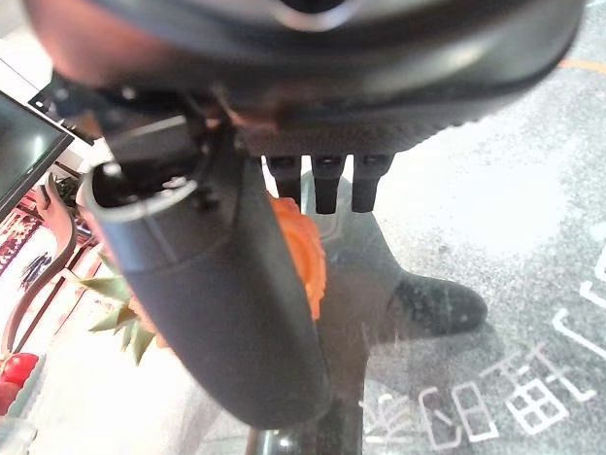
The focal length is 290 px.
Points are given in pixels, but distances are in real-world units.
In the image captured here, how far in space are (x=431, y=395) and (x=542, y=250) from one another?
8.4 cm

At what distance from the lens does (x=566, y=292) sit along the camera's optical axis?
12.1cm

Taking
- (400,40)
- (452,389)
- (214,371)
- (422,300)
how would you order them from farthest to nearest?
(422,300) → (452,389) → (214,371) → (400,40)

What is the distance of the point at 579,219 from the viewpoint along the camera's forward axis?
0.132 m

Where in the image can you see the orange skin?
[306, 257]

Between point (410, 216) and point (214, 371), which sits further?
point (410, 216)

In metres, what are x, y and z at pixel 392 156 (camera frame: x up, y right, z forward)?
(0.024, 0.031, 0.101)

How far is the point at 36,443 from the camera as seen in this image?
444 millimetres

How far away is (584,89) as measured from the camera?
0.536 feet

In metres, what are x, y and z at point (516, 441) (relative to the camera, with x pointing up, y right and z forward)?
(-0.076, 0.076, 0.101)

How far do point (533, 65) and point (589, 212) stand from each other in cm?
11.9

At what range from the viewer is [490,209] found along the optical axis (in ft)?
0.535

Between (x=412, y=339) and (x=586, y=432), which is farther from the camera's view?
(x=412, y=339)

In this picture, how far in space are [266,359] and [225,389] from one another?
0.56 inches

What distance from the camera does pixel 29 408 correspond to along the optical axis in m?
0.541

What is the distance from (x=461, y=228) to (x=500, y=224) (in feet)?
0.062

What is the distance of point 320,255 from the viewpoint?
13.1 cm

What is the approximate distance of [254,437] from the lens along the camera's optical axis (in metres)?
0.147
